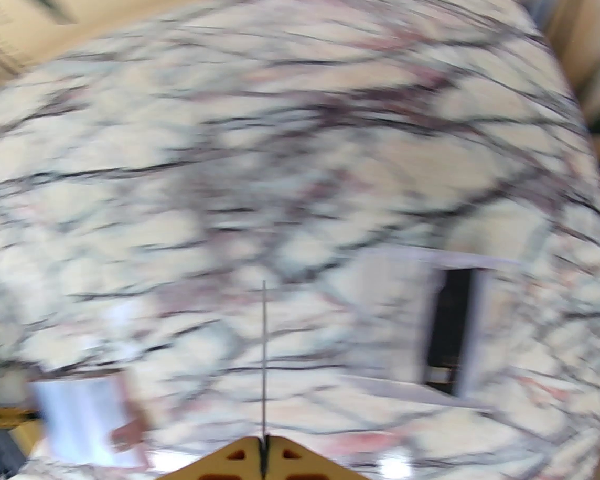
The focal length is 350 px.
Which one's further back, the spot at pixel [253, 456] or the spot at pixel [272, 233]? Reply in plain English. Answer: Seen from the camera, of the spot at pixel [253, 456] and the spot at pixel [272, 233] the further one is the spot at pixel [272, 233].
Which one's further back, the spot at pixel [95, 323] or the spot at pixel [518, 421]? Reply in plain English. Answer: Seen from the camera, of the spot at pixel [95, 323] and the spot at pixel [518, 421] the further one is the spot at pixel [95, 323].
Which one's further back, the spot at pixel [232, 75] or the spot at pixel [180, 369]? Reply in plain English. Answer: Seen from the camera, of the spot at pixel [232, 75] and the spot at pixel [180, 369] the further one is the spot at pixel [232, 75].
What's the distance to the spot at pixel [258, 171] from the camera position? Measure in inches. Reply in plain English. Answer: Relative to the camera, the spot at pixel [258, 171] sits at a depth of 12.3 inches.
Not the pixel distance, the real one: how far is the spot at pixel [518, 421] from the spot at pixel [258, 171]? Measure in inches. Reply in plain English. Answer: Between the spot at pixel [518, 421] and the spot at pixel [258, 171], the distance is 13.6 inches.
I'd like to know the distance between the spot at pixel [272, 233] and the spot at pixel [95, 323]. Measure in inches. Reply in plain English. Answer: The estimated distance from the spot at pixel [95, 323] to the spot at pixel [272, 233] is 7.9 inches.
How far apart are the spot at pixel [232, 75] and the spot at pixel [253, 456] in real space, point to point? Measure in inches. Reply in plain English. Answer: Measured in 3D, the distance from the spot at pixel [232, 75] to the spot at pixel [253, 456] is 13.9 inches.
